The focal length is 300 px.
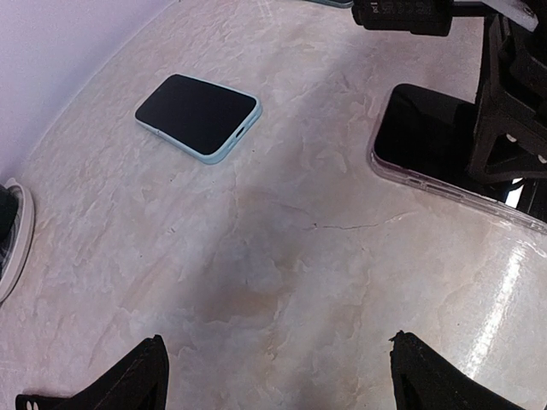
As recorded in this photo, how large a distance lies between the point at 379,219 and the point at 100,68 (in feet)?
1.883

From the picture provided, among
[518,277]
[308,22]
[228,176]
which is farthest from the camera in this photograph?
[308,22]

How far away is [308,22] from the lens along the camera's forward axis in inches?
12.45

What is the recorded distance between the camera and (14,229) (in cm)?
31.2

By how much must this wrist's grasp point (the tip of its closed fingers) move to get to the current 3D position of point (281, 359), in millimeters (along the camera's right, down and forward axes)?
(3, 43, 74)

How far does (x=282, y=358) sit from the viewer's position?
0.168m

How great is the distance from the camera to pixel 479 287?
149mm

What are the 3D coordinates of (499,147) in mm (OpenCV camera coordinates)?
(130, -34, 139)

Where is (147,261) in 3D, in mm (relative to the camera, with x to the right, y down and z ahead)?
(-104, 46, 229)

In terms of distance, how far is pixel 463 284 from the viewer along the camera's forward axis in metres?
0.153

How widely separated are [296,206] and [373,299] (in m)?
0.083

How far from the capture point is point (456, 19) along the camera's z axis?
10.04 inches

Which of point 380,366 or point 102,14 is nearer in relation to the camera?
point 380,366

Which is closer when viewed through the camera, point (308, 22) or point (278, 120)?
point (278, 120)

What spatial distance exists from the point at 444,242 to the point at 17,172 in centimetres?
62.9

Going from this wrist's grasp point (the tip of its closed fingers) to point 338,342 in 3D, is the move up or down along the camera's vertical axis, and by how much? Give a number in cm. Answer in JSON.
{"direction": "down", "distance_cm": 3.0}

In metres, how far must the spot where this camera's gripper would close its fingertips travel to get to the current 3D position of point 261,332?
0.090

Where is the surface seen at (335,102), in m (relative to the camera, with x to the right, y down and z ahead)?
(0.052, -0.088, 0.244)

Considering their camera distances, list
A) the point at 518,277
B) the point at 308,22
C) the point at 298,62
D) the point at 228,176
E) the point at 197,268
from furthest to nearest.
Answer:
the point at 308,22 > the point at 298,62 > the point at 228,176 > the point at 197,268 > the point at 518,277

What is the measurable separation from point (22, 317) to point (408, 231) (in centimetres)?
40.7

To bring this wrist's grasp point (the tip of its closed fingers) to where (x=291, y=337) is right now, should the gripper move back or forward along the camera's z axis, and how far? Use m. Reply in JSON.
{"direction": "forward", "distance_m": 0.078}

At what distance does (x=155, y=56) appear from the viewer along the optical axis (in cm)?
39.4

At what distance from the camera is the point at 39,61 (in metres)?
0.377

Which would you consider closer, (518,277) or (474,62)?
(518,277)

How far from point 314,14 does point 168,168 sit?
0.840 ft

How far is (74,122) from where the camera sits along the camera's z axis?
39.2 centimetres
